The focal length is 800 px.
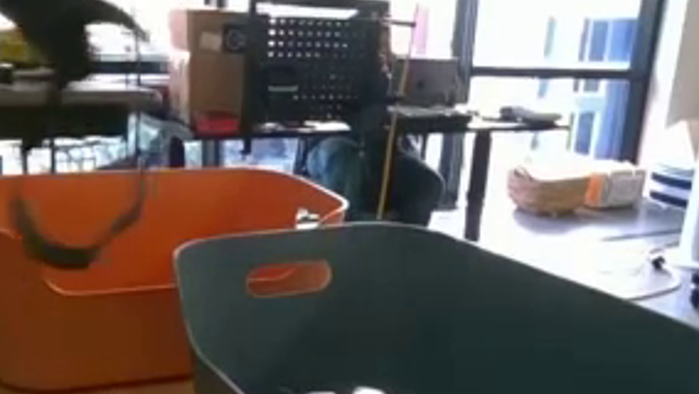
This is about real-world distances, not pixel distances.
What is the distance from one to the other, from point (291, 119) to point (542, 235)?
2352 millimetres

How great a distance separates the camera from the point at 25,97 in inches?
42.20

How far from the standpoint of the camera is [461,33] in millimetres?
4457

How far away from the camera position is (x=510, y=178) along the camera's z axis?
16.396ft

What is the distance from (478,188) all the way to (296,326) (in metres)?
3.100

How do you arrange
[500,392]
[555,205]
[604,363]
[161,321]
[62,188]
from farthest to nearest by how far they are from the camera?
1. [555,205]
2. [62,188]
3. [161,321]
4. [500,392]
5. [604,363]

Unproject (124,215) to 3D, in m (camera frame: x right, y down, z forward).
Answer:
(-0.194, 0.016, 0.671)

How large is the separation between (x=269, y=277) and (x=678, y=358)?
0.245 metres

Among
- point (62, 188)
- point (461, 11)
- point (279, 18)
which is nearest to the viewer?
point (62, 188)

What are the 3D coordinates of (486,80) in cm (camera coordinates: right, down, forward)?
(74.7, -63.7, 465.8)

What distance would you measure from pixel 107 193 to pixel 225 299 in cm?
24.1

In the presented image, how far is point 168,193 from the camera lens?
0.691 m

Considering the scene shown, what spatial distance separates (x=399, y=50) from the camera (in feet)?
9.683

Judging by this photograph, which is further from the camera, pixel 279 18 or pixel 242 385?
pixel 279 18

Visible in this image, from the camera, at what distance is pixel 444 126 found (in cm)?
294.0

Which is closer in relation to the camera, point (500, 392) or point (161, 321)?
point (500, 392)

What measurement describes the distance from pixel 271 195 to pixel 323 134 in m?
1.979

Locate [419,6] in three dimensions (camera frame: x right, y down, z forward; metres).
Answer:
(0.340, -0.952, 4.232)

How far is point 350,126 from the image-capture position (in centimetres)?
269.6

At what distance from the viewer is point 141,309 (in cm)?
51.1

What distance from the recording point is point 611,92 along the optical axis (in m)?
5.164

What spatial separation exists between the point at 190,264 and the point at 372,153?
2492mm

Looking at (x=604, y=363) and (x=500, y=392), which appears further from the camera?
(x=500, y=392)
